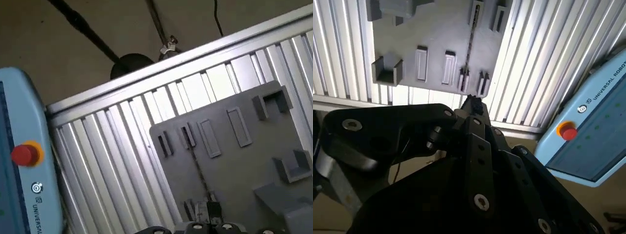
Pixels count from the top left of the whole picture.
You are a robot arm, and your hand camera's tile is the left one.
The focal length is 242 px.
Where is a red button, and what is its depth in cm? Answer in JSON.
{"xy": [24, 155], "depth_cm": 31.8}
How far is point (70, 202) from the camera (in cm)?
38.0
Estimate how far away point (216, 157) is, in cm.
36.0
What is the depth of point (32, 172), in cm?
33.8
